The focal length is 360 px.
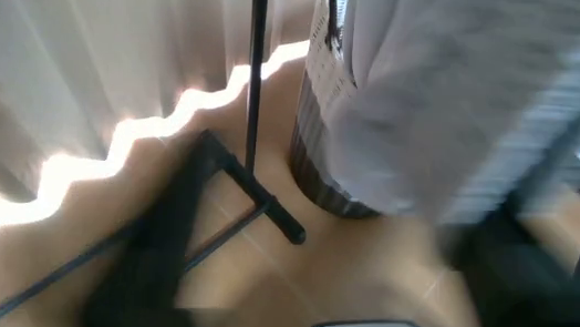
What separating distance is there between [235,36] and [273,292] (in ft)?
2.01

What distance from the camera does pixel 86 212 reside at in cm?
85.5

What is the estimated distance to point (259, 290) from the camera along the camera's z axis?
2.628 ft

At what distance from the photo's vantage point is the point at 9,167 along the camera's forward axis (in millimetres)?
732

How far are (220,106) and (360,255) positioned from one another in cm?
55.7

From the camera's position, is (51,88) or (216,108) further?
(216,108)

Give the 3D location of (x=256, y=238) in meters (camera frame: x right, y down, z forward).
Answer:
(-0.081, 0.178, 0.862)

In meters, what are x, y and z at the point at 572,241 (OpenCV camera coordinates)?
(0.738, 0.202, 0.942)

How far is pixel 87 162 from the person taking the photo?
860 millimetres

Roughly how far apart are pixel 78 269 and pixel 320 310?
535 mm

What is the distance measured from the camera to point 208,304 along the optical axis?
0.77m

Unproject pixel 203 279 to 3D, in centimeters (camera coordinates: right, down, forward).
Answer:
(-19.2, 25.5, 79.6)

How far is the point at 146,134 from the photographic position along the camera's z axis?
3.015 feet

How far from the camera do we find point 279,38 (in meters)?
0.98

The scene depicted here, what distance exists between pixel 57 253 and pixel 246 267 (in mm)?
421

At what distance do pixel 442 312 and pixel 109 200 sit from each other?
83.6 cm

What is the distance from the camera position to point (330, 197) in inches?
35.17

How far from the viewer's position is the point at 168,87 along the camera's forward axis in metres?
0.86

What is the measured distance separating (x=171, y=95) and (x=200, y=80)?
0.278 ft

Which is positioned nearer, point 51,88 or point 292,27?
point 51,88
